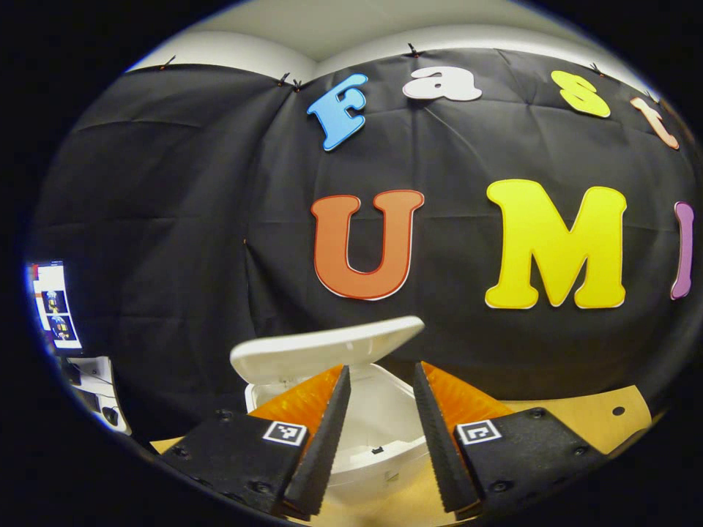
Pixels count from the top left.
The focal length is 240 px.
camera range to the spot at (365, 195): 55.1 cm
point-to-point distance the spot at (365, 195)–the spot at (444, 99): 38.4 cm
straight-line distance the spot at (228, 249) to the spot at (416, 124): 69.5 cm
